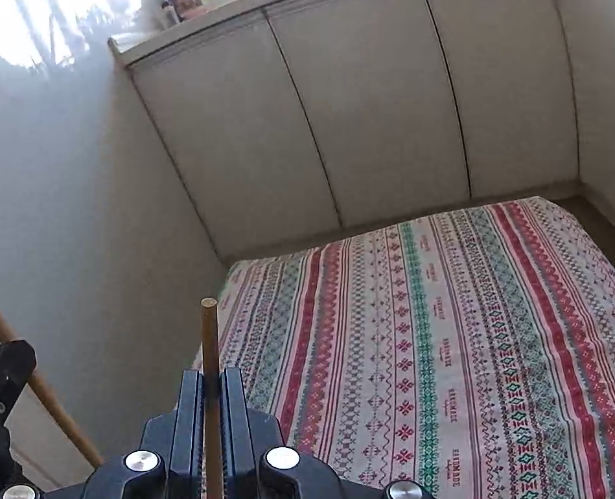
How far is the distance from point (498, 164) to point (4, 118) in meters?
1.178

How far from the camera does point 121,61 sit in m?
0.902

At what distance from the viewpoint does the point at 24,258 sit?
0.502 metres

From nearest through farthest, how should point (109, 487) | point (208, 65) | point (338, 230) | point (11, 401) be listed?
1. point (109, 487)
2. point (11, 401)
3. point (208, 65)
4. point (338, 230)

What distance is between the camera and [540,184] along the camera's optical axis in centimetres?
105.9

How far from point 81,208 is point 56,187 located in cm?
7.2

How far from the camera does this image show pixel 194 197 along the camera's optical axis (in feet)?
3.755

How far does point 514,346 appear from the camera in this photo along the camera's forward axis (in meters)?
0.392

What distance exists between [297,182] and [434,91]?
1.508 ft

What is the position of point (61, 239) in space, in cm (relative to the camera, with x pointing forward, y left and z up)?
(59.4, 41.9, 2.3)

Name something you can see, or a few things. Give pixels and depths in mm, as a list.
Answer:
- cloth (483, 362): 391 mm

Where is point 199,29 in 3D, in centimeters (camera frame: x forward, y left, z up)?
(87.1, 23.9, 56.3)

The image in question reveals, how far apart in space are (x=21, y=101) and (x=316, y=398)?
0.682 metres

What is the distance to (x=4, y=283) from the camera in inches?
17.80

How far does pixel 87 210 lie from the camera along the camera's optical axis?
26.81 inches

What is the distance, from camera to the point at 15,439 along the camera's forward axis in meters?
0.294

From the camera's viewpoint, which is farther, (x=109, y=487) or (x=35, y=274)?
(x=35, y=274)

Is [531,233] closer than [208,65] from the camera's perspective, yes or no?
Yes
